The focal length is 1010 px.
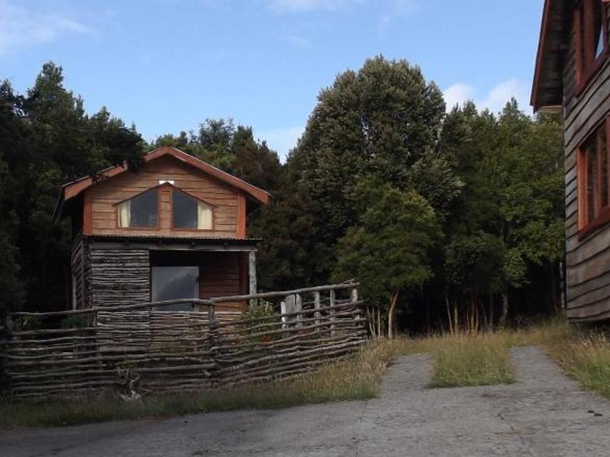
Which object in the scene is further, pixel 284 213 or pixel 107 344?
pixel 284 213

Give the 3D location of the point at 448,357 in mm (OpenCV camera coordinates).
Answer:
(2115, 1920, 15077)

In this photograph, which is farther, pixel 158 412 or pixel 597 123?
pixel 597 123

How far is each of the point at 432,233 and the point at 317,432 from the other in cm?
2551

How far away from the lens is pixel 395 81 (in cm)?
3858

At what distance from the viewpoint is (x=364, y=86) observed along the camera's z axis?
38.4 meters

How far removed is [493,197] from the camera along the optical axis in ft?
130

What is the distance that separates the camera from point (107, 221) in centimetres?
2791

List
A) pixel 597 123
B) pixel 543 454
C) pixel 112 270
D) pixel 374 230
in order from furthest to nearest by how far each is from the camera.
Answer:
pixel 374 230 → pixel 112 270 → pixel 597 123 → pixel 543 454

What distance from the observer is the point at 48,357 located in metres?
16.3

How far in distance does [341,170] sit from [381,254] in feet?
21.0

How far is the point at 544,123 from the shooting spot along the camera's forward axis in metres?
43.8

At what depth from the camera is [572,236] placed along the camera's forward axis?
17.6m

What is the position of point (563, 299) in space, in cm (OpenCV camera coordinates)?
(1057, 300, 4242)

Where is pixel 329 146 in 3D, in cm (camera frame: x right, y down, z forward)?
(86, -303, 3853)

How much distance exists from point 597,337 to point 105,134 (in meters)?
8.10

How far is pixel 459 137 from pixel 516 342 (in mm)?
21526

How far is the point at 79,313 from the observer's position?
16262mm

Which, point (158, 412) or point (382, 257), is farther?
point (382, 257)

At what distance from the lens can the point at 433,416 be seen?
9.82 meters

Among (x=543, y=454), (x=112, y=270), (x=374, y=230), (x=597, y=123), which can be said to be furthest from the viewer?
(x=374, y=230)

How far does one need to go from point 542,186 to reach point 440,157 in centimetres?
504

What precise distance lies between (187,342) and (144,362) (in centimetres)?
78
